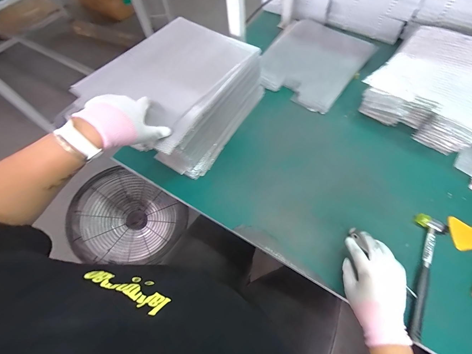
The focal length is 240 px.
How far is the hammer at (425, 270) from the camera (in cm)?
47.8
